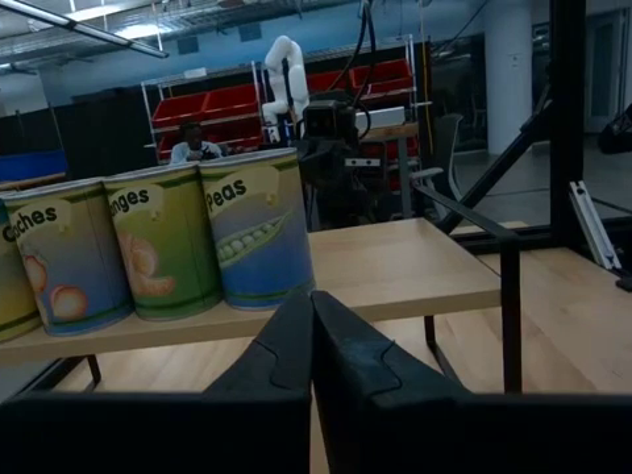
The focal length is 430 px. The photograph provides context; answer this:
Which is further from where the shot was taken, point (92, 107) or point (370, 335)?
point (92, 107)

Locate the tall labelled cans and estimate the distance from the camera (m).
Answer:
(157, 240), 0.265 m

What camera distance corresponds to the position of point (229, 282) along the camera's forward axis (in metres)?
0.283

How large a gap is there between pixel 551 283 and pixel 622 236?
0.819ft

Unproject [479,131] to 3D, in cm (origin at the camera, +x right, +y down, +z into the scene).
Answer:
(158.3, -103.0, 430.4)

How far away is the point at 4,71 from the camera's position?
157.55 inches

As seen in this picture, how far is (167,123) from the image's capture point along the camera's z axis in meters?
4.577

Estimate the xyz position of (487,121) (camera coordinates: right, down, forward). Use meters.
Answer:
(1.656, -1.117, 4.299)

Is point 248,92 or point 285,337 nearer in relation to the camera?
point 285,337

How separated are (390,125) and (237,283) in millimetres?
2725

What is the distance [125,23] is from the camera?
4.166 m

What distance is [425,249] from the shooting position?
335 millimetres

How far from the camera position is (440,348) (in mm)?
469

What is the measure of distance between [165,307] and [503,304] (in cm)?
21.4

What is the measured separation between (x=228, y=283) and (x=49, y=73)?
5021mm

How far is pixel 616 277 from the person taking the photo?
58.6 centimetres

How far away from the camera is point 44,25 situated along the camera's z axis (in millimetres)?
3992

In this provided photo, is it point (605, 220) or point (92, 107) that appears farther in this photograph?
point (92, 107)
